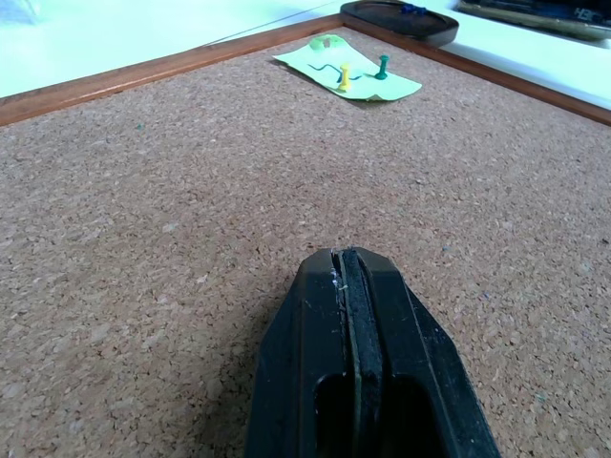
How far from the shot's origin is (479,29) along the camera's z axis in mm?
366

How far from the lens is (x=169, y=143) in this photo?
0.154 m

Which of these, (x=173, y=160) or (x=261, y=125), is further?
(x=261, y=125)

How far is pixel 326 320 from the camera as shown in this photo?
0.068m

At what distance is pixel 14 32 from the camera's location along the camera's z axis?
0.233 m

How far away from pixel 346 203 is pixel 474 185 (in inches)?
2.34

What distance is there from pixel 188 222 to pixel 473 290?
94 mm

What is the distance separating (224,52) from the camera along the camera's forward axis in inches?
8.81

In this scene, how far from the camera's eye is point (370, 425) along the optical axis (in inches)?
2.36

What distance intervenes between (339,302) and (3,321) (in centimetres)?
8.5

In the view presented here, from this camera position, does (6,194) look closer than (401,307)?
No

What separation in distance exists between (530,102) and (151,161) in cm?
22.0

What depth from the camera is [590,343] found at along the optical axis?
0.354ft

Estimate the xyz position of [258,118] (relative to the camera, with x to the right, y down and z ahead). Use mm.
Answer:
(-22, -53, 176)

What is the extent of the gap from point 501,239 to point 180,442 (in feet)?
0.394

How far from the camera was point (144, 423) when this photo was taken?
0.263 feet

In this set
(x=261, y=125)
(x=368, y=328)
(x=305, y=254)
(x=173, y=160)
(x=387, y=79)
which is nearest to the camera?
(x=368, y=328)

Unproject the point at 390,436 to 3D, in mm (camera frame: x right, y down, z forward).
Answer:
(14, 34, 61)

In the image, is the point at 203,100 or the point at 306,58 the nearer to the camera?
the point at 203,100

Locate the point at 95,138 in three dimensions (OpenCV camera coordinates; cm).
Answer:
(-8.5, -3.8, 15.1)

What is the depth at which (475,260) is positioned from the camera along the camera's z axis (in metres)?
0.127

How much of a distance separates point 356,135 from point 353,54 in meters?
0.100

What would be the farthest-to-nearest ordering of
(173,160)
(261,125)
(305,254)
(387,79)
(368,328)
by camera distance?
(387,79)
(261,125)
(173,160)
(305,254)
(368,328)
